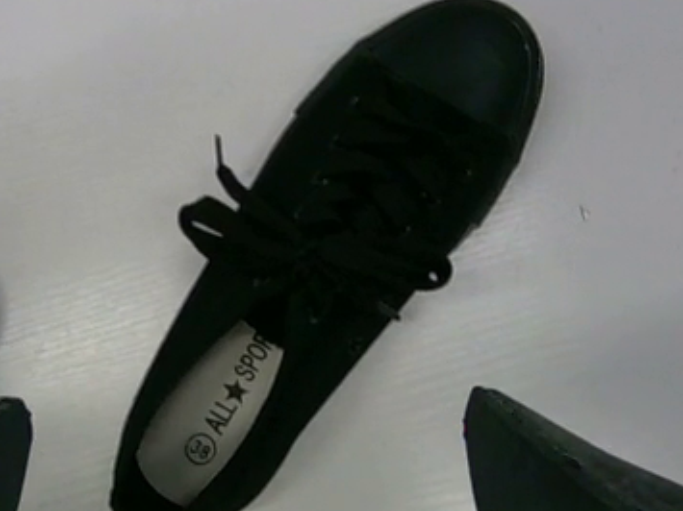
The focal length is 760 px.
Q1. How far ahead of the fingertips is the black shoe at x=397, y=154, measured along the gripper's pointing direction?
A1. It's 14.9 cm.

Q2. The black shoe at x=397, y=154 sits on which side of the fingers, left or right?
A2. That's right.

